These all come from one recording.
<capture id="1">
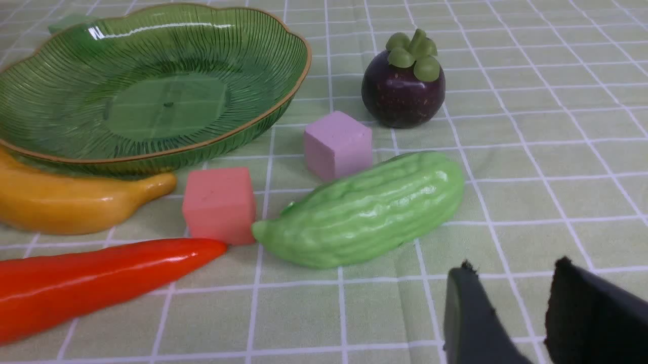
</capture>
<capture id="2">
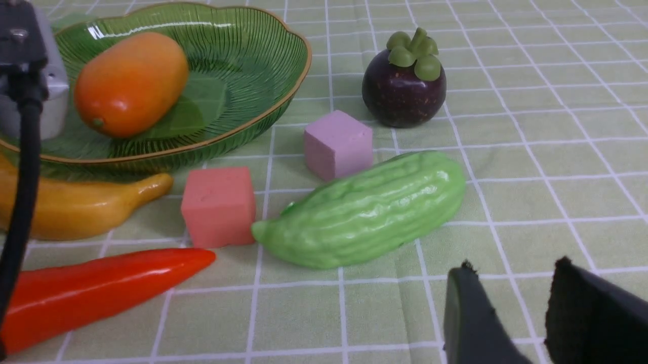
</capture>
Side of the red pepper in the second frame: left.
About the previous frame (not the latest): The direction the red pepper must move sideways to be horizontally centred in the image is right.
